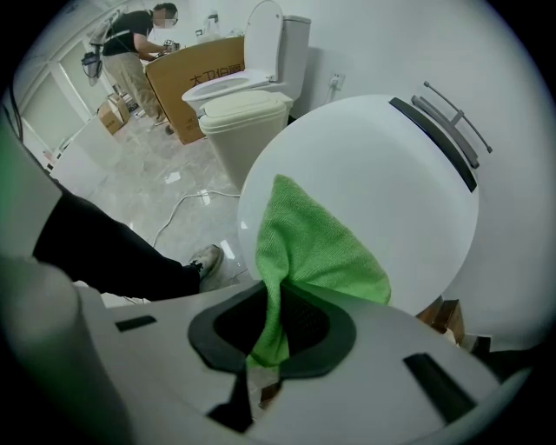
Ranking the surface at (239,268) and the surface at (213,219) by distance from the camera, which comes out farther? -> the surface at (213,219)
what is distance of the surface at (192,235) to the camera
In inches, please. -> around 22.7 inches
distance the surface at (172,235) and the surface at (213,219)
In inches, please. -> around 9.7 inches
